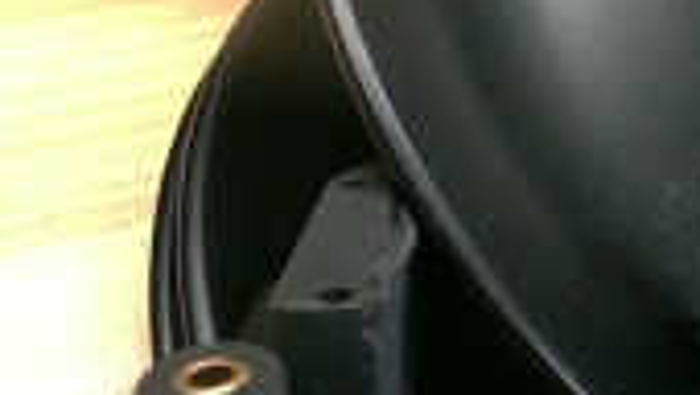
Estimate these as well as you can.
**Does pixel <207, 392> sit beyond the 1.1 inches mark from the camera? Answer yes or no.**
yes

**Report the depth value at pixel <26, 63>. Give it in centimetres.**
Maybe 17.1 centimetres.

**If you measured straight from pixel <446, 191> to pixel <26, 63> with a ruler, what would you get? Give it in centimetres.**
My estimate is 11.0 centimetres.

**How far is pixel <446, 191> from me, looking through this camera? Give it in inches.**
About 3.5 inches from the camera.

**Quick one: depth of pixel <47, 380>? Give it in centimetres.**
It's 13.1 centimetres away.

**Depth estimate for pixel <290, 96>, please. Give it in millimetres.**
Close to 115 millimetres.

